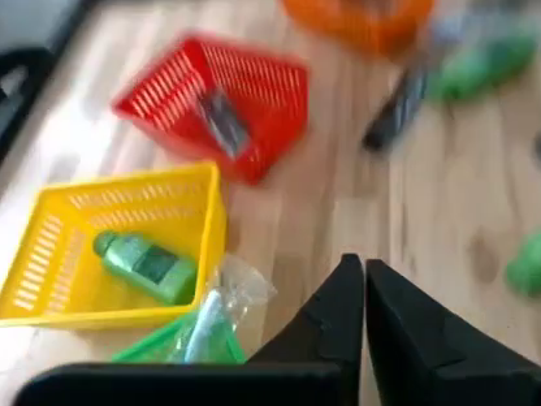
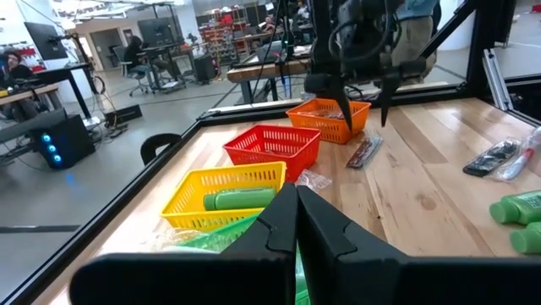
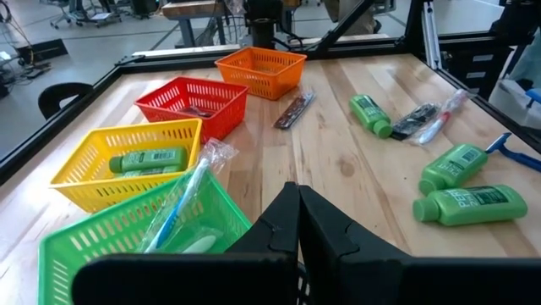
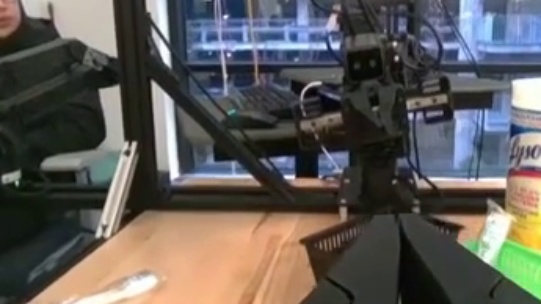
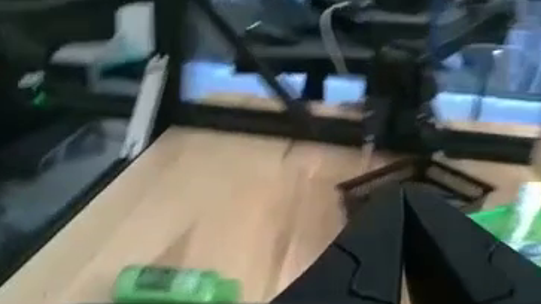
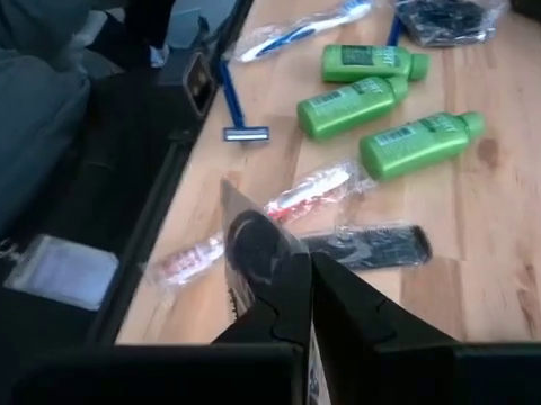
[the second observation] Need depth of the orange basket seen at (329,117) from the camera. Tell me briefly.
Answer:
About 63.6cm from the camera.
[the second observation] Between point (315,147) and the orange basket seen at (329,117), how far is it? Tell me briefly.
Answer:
Roughly 13.6cm.
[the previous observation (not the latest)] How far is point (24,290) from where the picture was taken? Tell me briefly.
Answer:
Around 46.2cm.
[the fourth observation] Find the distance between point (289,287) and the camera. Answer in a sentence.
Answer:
Its depth is about 56.4cm.
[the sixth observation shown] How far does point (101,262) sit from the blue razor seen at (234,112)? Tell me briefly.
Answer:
Roughly 23.4cm.
